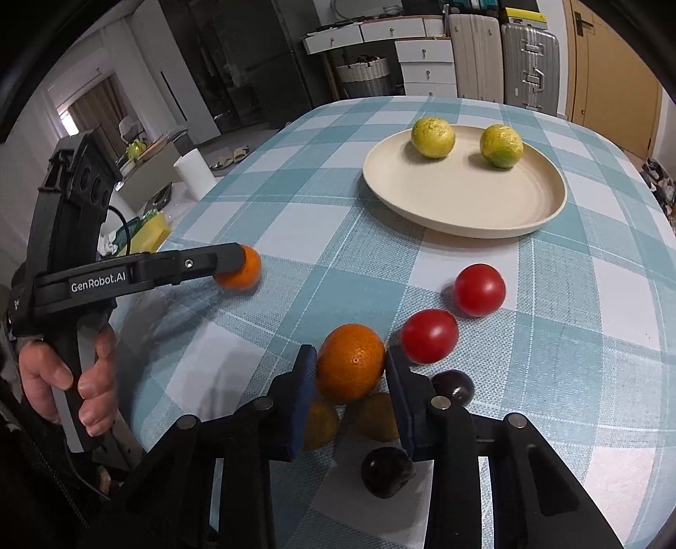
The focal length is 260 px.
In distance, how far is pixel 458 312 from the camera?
160 millimetres

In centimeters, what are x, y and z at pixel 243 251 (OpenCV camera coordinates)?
(-6.0, -2.3, 13.7)

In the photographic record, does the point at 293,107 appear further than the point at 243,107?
No

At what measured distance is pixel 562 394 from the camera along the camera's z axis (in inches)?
4.30

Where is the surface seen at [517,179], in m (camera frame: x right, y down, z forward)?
(0.176, -0.118, 0.212)

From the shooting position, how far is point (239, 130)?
221.8cm

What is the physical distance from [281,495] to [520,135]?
0.493 metres

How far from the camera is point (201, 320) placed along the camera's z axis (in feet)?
0.685

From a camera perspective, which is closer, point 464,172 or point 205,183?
point 464,172

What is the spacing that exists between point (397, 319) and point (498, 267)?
0.087 meters

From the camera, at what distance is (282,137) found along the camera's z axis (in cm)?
42.7

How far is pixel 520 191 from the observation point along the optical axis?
20.2cm

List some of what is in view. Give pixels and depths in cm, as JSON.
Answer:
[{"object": "orange", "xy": [350, 362], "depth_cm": 11.3}, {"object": "plate", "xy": [464, 210], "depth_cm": 20.1}]

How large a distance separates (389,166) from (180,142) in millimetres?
1589

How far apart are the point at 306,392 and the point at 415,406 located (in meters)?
0.040

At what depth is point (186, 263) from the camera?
0.346 feet

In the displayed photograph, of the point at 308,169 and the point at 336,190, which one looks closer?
the point at 336,190

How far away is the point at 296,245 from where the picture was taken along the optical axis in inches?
9.14
